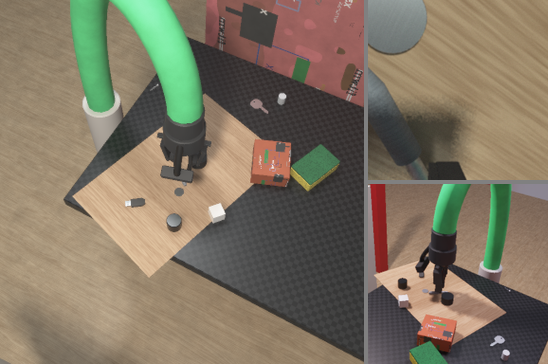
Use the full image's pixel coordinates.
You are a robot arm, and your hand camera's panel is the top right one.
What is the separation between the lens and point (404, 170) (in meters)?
0.10

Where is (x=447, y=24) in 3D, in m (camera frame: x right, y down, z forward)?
(-0.004, -0.020, 0.089)

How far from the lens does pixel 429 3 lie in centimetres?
8.6

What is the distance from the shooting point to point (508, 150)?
0.362 ft

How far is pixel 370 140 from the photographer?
0.10 meters

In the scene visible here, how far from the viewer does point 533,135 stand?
111 millimetres

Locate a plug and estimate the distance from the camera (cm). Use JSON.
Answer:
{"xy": [390, 125], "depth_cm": 8.5}

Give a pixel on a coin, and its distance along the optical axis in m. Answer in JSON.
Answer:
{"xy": [391, 17], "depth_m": 0.083}

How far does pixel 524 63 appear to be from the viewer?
3.92 inches

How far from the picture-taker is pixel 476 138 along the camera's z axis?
0.11m

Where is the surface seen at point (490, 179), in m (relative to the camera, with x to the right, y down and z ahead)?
(0.012, 0.035, 0.113)

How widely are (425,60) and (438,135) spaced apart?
1.13 inches

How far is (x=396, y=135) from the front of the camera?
0.285 ft
